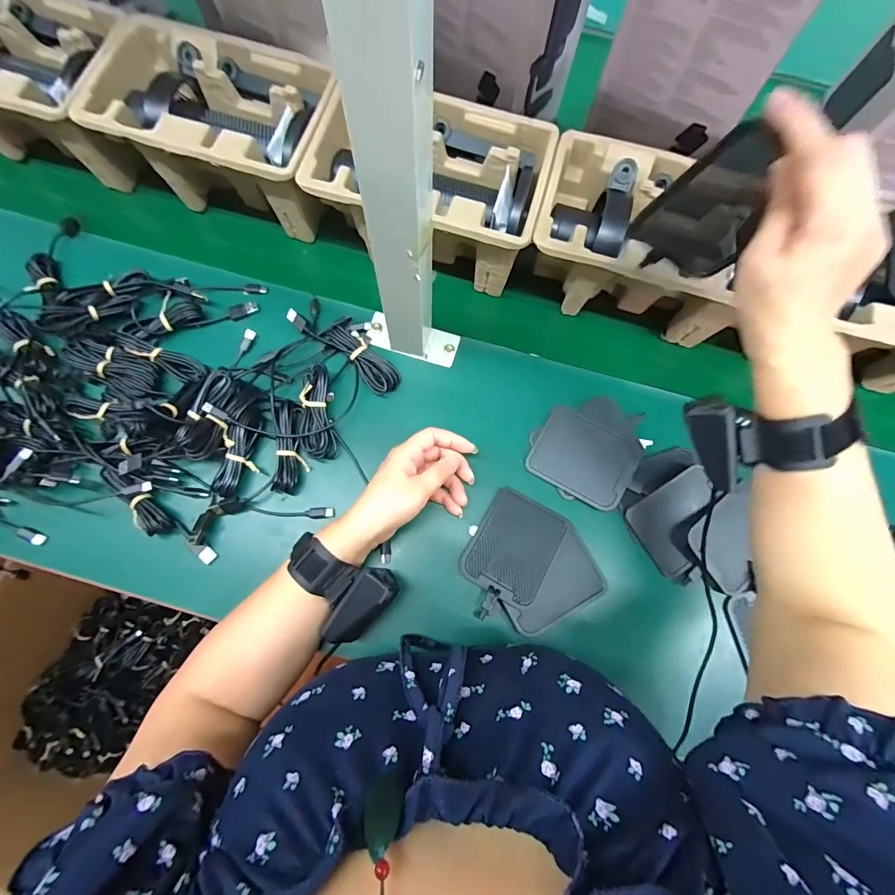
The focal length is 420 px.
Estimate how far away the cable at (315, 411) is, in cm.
43.0
